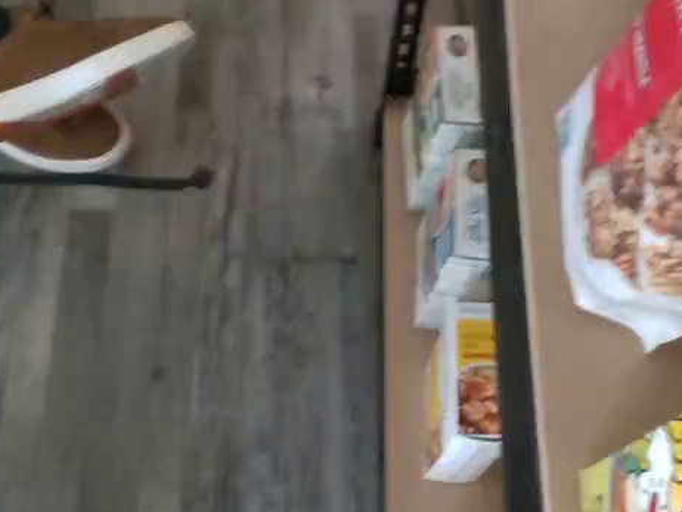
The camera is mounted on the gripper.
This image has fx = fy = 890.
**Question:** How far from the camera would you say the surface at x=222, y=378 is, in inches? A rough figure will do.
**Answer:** The depth is 42 inches.

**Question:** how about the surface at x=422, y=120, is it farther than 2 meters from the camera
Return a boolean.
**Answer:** false

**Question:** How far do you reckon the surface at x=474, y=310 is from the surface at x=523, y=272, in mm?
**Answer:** ~469 millimeters

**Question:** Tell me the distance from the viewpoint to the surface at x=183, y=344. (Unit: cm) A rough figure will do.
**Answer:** I'd estimate 109 centimeters.

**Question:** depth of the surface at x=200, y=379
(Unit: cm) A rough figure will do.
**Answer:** About 108 centimeters.

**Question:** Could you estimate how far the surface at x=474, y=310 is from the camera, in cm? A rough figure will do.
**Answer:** That's 84 centimeters.

